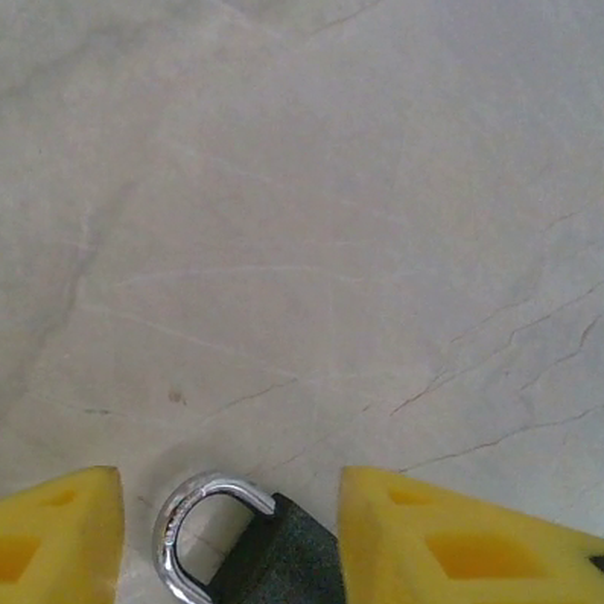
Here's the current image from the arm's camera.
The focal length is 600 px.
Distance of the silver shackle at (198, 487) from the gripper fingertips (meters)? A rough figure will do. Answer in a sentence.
The silver shackle at (198, 487) sits 0.04 m from the gripper's fingertips.
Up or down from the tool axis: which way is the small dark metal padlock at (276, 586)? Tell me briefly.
Shift down.
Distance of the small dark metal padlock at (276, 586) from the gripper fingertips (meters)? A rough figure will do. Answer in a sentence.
The small dark metal padlock at (276, 586) sits 0.04 m from the gripper's fingertips.
